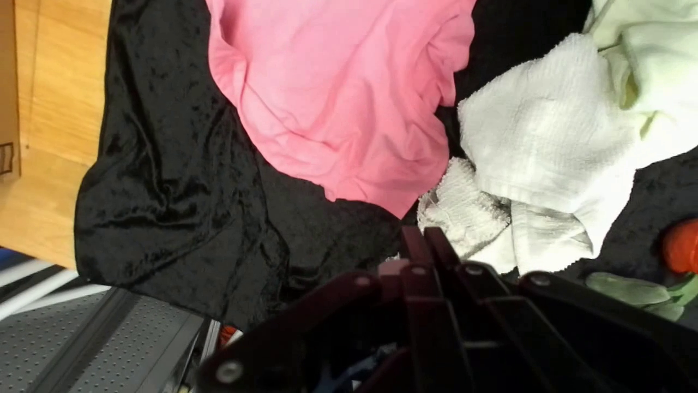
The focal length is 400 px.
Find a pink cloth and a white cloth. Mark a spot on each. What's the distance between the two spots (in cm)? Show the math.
Pink cloth: pixel (333, 69), depth ≈ 40.5 cm
White cloth: pixel (456, 208), depth ≈ 40.7 cm
Gap across the image ≈ 18.9 cm
Depth gap = 40.7 − 40.5 = 0.2 cm
Straight-line distance = √(gap across the image² + depth gap²) = √(18.9² + 0.2²) = 18.9 cm
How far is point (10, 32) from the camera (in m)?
0.437
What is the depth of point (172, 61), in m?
0.445
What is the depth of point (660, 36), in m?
0.357
